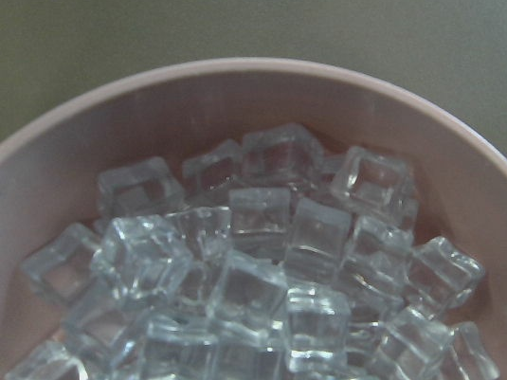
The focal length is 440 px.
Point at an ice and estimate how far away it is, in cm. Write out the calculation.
Location: (58, 269)
Opposite edges: (50, 243), (85, 288)
Apparent size = √((85 - 50)² + (288 - 243)²) = 57 px
Real size ≈ 2.1 cm
Distance = focal length × real size / apparent size = 440 × 2.1 / 57 = 16.2 cm
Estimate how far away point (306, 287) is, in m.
0.159
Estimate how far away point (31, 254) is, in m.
0.149
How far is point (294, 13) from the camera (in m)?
0.213
